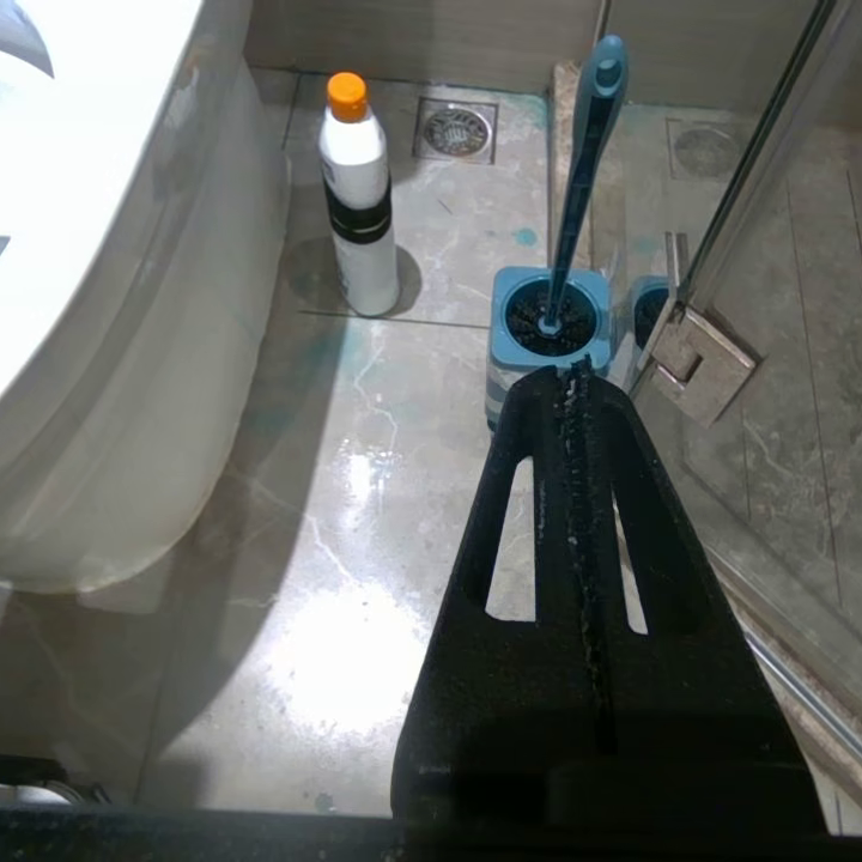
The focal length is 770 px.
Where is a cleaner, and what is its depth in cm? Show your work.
Position in the image: (357, 190)
Endpoints: (326, 199), (390, 189)
Apparent size = √((390 - 326)² + (199 - 189)²) = 65 px
Real size ≈ 5.8 cm
Depth = focal length · real size / apparent size = 770 · 5.8 / 65 = 68.7 cm
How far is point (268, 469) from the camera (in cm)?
76.5
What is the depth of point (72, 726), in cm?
66.1
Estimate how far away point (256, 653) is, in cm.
69.6
